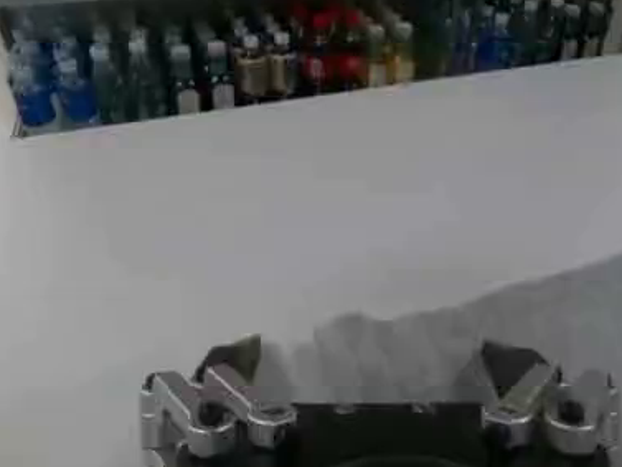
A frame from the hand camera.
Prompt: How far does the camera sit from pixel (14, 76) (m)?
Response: It's about 1.059 metres away.

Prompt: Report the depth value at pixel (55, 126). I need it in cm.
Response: The depth is 110.5 centimetres.

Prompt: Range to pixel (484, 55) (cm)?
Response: Approximately 131.4 centimetres.

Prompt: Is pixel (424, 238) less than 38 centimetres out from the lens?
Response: Yep.

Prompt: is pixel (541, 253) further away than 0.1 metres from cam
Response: Yep.

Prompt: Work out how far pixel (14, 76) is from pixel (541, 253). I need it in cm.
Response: The distance is about 108.3 centimetres.

